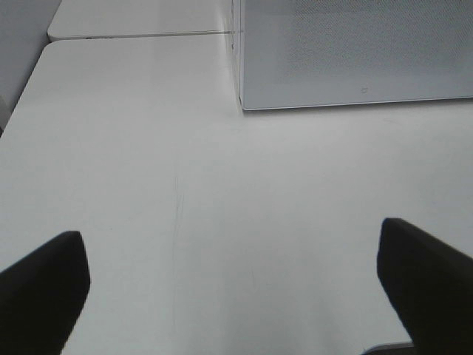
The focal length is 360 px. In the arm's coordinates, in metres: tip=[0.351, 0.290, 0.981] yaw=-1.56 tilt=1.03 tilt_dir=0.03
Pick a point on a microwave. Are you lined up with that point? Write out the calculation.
Microwave: at (304, 53)
Where the gripper would land, going straight down: below the picture
Offset right in the picture ~ 0.090 m
Offset up in the picture ~ 0.348 m
Picture right, in the arm's axes = (cos(yaw), sin(yaw)) = (cos(-1.56), sin(-1.56)) = (0.011, -1.000)
Picture up, in the arm's axes = (-sin(yaw), cos(yaw)) = (1.000, 0.011)
Move = offset right * picture right + offset up * picture up = 0.090 * (0.011, -1.000) + 0.348 * (1.000, 0.011) = (0.349, -0.086) m
Goal = tip + move = (0.351, 0.290) + (0.349, -0.086) = (0.700, 0.204) m
Distance to move = sqrt(0.349**2 + (-0.086)**2) = 0.359 m
Lined up (within 0.02 m)? 0.359 >= 0.02, so no
